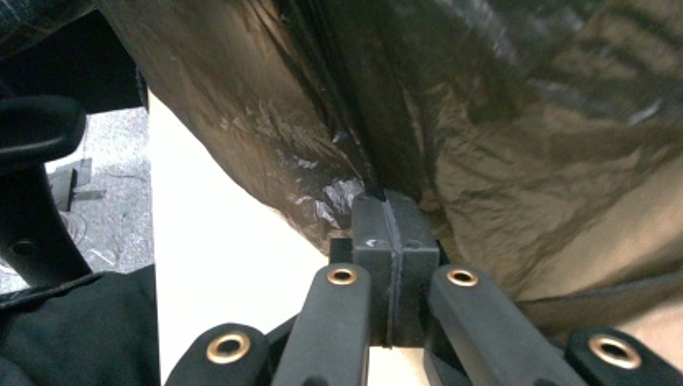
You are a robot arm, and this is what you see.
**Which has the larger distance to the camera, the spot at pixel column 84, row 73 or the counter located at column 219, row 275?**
the spot at pixel column 84, row 73

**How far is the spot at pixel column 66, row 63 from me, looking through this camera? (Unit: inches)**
40.7 inches

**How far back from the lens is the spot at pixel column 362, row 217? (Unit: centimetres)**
9.4 centimetres

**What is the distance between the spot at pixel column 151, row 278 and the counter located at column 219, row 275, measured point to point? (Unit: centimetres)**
16.6 centimetres

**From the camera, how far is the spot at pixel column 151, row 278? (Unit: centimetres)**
32.7 centimetres

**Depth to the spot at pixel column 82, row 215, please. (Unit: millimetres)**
1134 millimetres

